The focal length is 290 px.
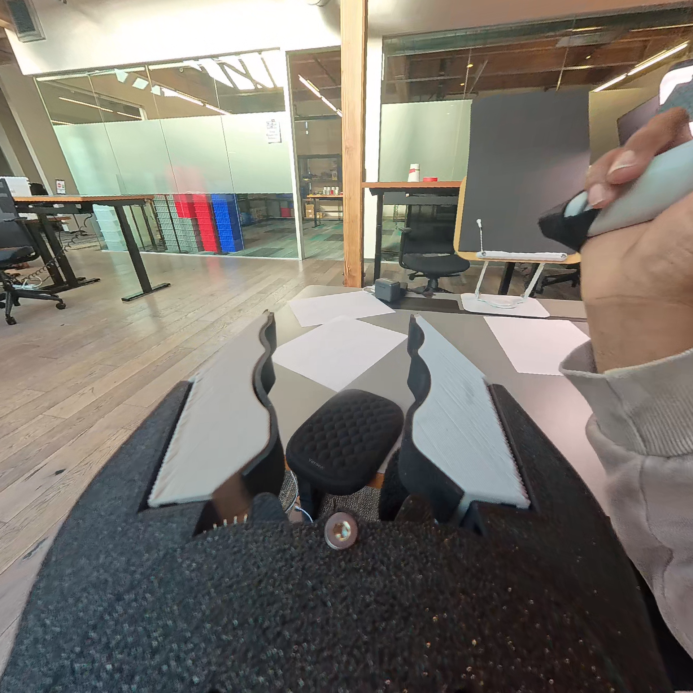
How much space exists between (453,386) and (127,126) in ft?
19.92

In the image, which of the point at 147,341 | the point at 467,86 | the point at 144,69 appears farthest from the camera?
the point at 144,69

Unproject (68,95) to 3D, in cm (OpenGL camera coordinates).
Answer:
(-397.4, 358.2, -415.5)

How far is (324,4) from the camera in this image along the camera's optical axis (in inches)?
120.81

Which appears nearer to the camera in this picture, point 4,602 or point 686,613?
point 686,613

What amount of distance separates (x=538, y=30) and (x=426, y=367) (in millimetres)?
4765

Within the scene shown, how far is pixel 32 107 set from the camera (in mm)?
4385

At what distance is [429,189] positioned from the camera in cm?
190.3

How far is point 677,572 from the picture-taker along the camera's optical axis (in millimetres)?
183

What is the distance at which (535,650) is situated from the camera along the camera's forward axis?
0.04 meters

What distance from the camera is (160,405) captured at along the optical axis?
0.08m

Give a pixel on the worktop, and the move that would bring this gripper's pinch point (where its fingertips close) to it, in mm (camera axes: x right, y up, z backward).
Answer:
(450, 330), offset (266, 28, -591)

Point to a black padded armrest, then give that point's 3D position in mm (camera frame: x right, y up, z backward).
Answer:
(345,441), at (-1, -130, -398)

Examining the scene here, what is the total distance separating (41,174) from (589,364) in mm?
7424

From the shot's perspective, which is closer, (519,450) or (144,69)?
(519,450)

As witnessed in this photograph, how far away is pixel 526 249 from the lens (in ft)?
2.50

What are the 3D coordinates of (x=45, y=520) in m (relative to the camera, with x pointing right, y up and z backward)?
(-1.037, -0.600, -1.001)

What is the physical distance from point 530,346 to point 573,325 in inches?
7.85

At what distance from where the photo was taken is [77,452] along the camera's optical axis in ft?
4.13
